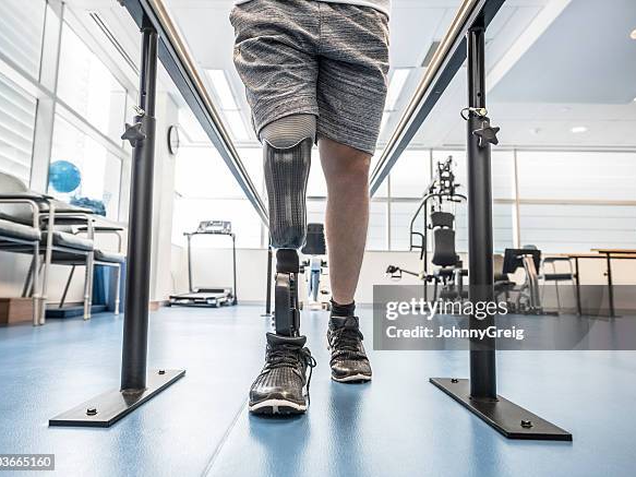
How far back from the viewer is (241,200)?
22.9 feet

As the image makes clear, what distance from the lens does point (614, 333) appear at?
2635mm

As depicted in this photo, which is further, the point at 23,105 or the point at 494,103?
the point at 494,103

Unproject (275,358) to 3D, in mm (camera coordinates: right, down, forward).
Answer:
(-74, 210, 778)

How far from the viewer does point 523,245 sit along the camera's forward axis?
702cm

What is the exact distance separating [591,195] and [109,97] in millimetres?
7143

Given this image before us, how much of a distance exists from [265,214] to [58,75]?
2621mm

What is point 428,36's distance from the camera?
13.5ft

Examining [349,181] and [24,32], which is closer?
[349,181]

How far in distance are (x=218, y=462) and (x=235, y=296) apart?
5670 millimetres

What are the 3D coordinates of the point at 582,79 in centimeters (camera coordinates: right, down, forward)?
(271, -163, 460)

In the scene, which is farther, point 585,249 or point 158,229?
point 585,249

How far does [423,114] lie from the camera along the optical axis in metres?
1.19

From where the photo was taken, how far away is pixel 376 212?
23.4ft

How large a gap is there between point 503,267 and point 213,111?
16.0 ft

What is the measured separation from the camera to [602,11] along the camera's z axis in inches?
137

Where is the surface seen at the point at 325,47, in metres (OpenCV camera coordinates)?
(0.01, -0.35, 0.82)

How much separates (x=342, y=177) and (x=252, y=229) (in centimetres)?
610

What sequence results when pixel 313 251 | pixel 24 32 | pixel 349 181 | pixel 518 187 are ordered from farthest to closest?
pixel 518 187
pixel 313 251
pixel 24 32
pixel 349 181

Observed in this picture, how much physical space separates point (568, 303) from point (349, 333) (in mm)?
6748

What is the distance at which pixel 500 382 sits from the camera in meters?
1.00

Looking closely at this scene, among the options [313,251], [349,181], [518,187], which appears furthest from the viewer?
[518,187]

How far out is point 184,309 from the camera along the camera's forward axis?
4606mm
